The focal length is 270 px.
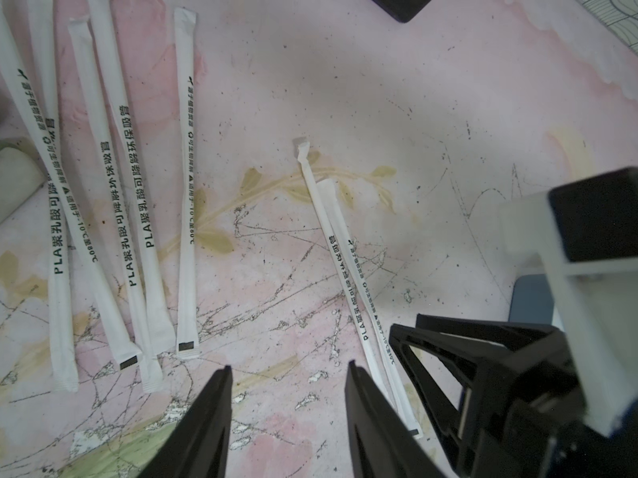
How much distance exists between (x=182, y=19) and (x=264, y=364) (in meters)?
0.25

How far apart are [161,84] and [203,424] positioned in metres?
0.21

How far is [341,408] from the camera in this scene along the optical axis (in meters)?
0.23

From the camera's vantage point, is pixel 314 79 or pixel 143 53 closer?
pixel 143 53

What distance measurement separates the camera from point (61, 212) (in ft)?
0.51

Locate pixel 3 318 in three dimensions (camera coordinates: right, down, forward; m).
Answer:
(-0.188, 0.044, 0.140)

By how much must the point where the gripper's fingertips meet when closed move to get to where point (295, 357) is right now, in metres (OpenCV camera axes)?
(-0.010, 0.040, 0.122)

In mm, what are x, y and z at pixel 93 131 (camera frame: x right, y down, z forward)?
(-152, -68, 163)

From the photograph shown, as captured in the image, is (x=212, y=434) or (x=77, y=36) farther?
(x=77, y=36)

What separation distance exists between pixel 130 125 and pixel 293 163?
0.398ft

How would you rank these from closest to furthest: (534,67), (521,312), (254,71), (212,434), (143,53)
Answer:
(212,434) < (143,53) < (254,71) < (521,312) < (534,67)

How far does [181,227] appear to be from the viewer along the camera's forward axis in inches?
7.25

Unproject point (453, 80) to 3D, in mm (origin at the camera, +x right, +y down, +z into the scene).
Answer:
(145, -163, 308)

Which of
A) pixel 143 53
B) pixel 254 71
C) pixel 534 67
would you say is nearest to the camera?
pixel 143 53

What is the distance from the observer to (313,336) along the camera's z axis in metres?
0.22

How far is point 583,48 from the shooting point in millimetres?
422

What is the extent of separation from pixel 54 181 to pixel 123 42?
0.10m

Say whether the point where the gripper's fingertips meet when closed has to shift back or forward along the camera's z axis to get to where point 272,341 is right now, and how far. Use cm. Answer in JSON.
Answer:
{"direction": "forward", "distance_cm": 11.4}

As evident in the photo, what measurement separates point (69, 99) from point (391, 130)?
0.847 ft

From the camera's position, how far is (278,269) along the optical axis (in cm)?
21.4

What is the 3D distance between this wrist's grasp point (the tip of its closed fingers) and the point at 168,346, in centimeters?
12.7

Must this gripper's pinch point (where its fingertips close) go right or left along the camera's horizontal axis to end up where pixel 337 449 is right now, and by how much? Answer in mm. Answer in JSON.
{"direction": "right", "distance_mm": 25}

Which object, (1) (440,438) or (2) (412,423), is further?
(2) (412,423)

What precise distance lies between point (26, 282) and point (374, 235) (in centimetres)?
25.4

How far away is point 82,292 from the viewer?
0.16 m

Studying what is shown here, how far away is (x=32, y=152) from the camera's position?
0.489 feet

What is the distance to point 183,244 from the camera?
18.1 cm
